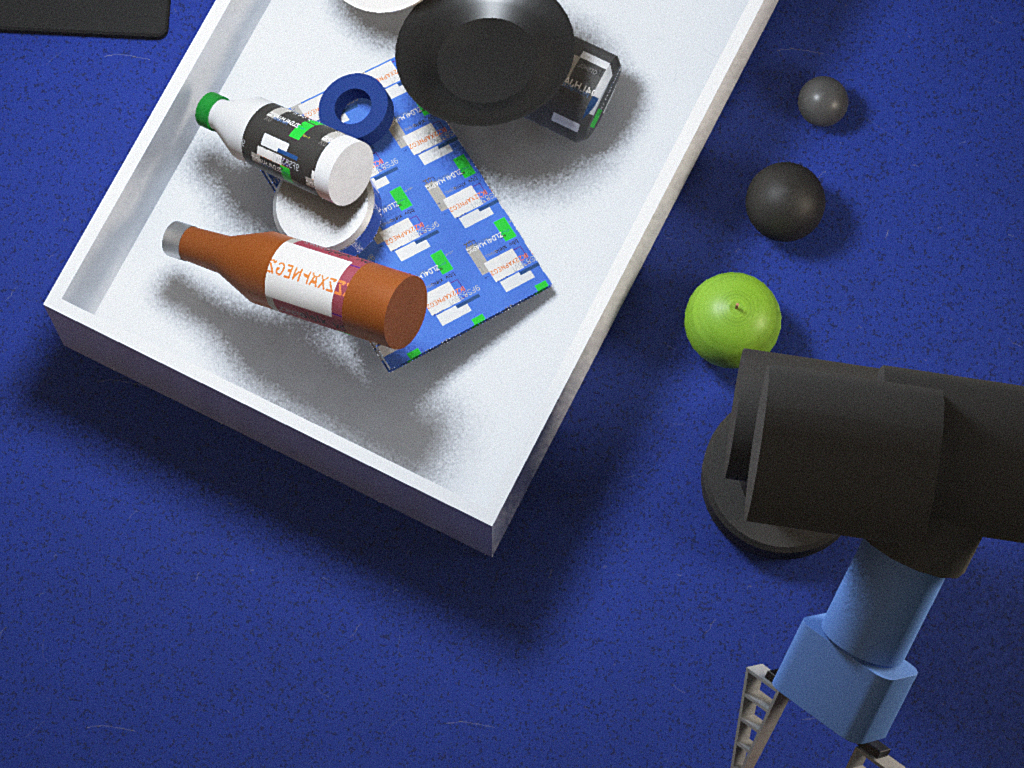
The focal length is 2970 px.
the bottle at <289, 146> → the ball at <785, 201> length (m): 0.41
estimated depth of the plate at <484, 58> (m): 2.44
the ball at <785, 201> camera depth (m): 2.44
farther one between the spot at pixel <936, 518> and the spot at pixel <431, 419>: spot at pixel <431, 419>
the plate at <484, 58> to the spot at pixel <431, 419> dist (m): 0.30
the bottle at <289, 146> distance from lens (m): 2.35
